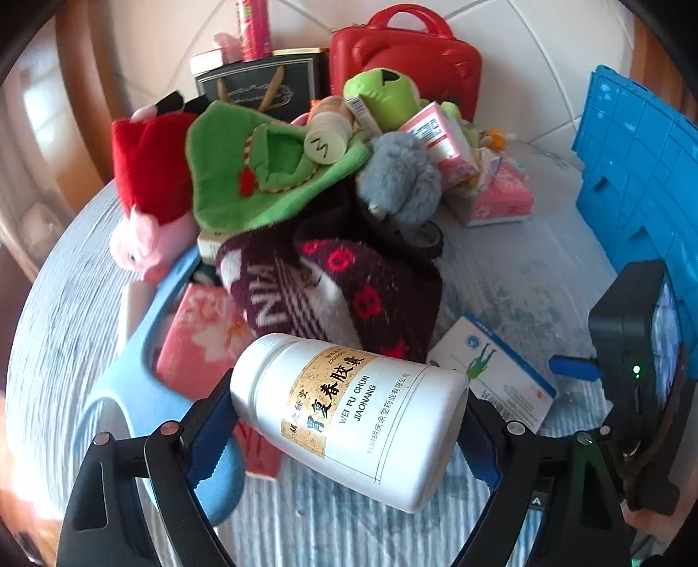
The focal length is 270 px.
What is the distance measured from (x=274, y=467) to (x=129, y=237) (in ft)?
0.847

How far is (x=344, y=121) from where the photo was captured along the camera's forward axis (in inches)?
9.49

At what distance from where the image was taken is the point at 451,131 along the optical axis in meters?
0.223

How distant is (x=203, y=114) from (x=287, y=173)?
0.352 feet

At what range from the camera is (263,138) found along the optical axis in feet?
0.742

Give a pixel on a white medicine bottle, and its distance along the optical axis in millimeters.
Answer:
(349, 415), 72 millimeters

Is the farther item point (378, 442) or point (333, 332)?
point (333, 332)

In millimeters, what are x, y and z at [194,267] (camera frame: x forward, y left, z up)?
(226, 141, 29)

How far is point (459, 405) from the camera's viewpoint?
70mm

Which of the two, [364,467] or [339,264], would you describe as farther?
[339,264]

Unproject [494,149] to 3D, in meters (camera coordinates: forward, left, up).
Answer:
(0.338, -0.243, 0.240)

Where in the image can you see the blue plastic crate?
[637,175]

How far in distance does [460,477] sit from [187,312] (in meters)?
0.228

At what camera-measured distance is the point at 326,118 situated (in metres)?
0.234

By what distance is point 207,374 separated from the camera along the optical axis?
0.434 ft

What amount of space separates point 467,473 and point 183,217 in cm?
34.3

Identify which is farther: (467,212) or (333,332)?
(467,212)

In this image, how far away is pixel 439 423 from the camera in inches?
2.43

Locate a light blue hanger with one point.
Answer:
[144, 349]

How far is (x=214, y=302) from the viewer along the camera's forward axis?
15.8 cm
